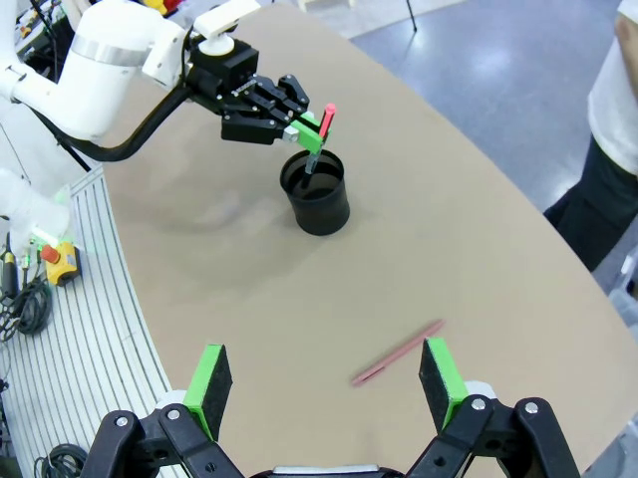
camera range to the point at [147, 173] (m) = 0.634
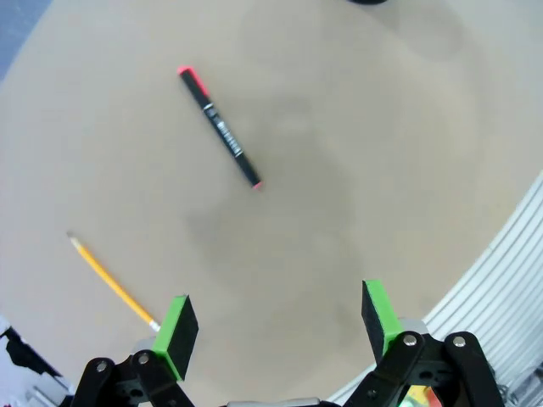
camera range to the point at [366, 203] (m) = 0.297
